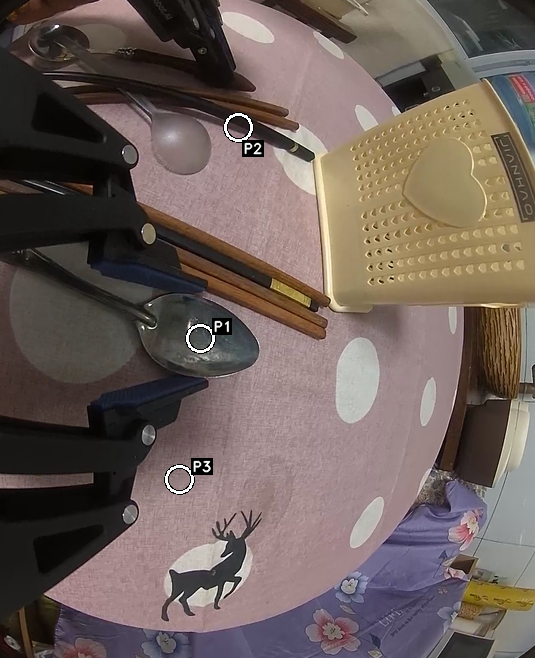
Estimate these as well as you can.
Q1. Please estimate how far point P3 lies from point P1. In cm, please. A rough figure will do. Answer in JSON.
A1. {"estimate_cm": 8}

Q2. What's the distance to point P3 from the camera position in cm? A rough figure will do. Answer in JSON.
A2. {"estimate_cm": 12}

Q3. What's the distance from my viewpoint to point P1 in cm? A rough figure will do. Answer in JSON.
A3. {"estimate_cm": 11}

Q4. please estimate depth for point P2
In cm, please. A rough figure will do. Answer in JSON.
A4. {"estimate_cm": 15}

